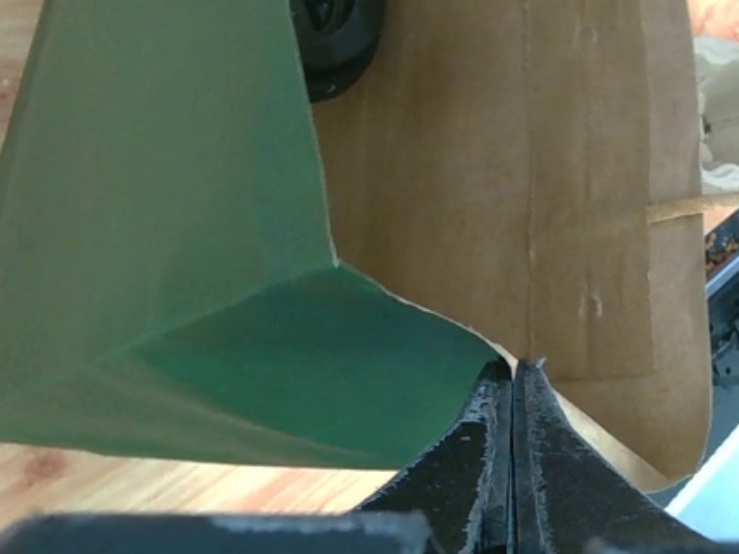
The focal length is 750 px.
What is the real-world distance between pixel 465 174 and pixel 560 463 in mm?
165

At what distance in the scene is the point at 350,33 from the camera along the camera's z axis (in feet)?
0.990

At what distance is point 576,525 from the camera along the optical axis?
0.228ft

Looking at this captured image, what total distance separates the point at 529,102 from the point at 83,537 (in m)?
0.204

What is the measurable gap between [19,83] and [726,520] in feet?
1.806

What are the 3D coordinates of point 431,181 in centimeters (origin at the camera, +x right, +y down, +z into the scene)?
(2.2, -3.3, 26.0)

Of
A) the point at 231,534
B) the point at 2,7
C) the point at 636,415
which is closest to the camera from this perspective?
the point at 231,534

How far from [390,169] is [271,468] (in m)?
0.195

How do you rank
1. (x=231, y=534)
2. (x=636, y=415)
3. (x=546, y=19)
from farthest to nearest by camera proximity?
(x=546, y=19) → (x=636, y=415) → (x=231, y=534)

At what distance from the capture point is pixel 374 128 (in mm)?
304

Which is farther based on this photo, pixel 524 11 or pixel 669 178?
pixel 524 11

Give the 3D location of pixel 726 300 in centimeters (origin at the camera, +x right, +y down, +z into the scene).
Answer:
(28.7, 1.9, 56.0)

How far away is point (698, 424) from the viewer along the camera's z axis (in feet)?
0.537

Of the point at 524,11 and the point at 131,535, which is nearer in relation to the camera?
the point at 131,535

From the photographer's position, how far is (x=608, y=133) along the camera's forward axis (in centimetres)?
19.0

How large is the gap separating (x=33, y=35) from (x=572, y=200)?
28.7 centimetres

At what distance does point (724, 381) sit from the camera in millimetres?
551

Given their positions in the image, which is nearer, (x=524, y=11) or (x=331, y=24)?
(x=524, y=11)

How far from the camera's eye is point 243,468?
0.401 meters

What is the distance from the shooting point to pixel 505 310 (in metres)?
0.214

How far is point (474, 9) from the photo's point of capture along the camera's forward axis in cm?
25.2

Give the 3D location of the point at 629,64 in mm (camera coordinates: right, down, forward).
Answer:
(68, -56, 187)

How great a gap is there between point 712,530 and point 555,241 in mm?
457
